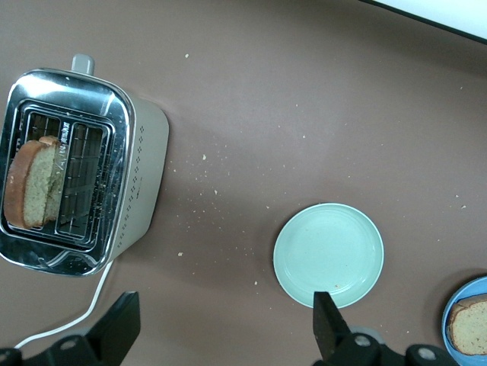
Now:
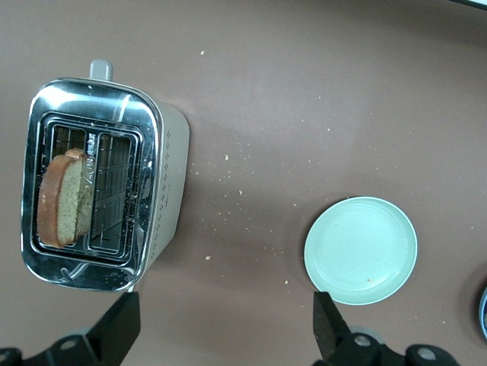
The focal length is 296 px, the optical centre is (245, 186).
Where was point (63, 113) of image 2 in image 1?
[40, 101]
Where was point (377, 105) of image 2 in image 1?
[351, 116]
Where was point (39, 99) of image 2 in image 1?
[17, 86]
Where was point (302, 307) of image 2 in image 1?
[270, 309]
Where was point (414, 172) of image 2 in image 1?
[384, 183]
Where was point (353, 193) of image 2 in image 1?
[324, 199]
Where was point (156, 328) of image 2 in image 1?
hidden
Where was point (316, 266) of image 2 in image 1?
[286, 269]
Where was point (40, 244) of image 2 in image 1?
[9, 226]
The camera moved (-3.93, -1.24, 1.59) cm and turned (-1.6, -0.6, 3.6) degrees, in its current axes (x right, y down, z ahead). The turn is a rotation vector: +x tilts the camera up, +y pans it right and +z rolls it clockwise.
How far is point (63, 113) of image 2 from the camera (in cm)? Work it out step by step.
In image 1: (40, 101)
Lens distortion: small
With the camera's turn undone = (40, 101) rotated by (1.6, 0.6, -3.6) degrees = (38, 106)
Disparity in x = 38 - 63 = -25 px
Pixels from centre = 38 - 245 = -207 px
Depth = (focal length × move right - pixels from centre × move ahead) / disparity = (296 × (-3.93) - (-207) × 1.59) / (-25) = (-1163.28 - (-329.13)) / (-25) = -834.15 / (-25) = 33.4 cm
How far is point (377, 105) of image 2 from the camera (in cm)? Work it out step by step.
In image 1: (351, 116)
Lens distortion: small
With the camera's turn undone = (351, 116) rotated by (1.6, 0.6, -3.6) degrees = (350, 100)
Disparity in x = 350 - 377 = -27 px
Pixels from centre = 350 - 245 = 105 px
Depth = (focal length × move right - pixels from centre × move ahead) / disparity = (296 × (-3.93) - 105 × 1.59) / (-27) = (-1163.28 - 166.95) / (-27) = -1330.23 / (-27) = 49.3 cm
